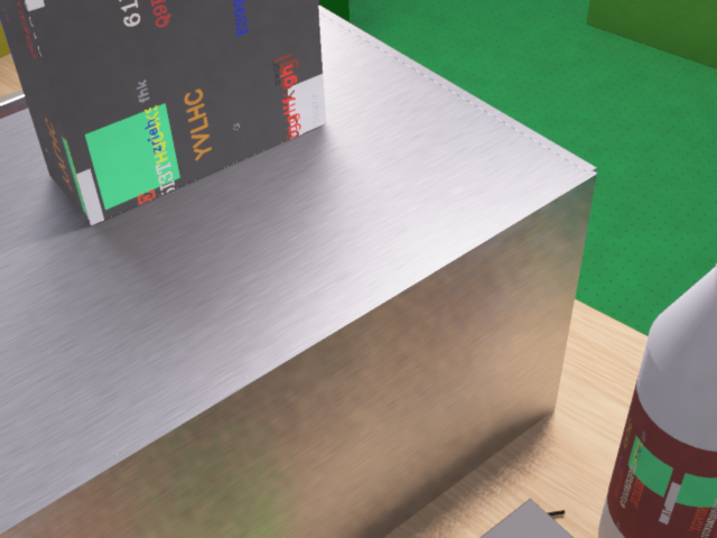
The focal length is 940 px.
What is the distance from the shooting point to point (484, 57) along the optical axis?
270.9 cm

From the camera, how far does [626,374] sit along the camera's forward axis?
0.724m

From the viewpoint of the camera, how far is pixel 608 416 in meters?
0.696

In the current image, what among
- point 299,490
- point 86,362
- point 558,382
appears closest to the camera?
point 86,362

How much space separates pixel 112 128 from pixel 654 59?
2.431 m

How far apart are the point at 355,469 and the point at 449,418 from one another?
0.078 m

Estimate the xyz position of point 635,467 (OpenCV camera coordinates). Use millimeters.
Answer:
(158, 113, 539)

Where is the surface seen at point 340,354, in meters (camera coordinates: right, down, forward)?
(-0.009, 0.044, 0.480)

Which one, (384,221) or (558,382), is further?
(558,382)

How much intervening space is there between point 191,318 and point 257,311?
0.033 meters

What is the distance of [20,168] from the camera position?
57.3 cm

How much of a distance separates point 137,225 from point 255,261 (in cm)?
7.6

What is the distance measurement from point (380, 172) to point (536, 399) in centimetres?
21.8

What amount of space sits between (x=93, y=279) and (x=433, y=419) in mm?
223

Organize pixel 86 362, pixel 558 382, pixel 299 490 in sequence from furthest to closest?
pixel 558 382 → pixel 299 490 → pixel 86 362

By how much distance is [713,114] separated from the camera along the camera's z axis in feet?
8.090

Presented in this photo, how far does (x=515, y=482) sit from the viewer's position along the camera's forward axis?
65.7cm

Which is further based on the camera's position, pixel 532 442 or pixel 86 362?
pixel 532 442

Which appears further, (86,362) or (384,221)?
(384,221)

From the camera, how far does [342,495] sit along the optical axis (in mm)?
561

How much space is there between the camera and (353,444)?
537mm

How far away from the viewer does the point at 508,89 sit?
258.5cm

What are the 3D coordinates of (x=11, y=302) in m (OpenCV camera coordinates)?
(-0.179, 0.017, 0.489)
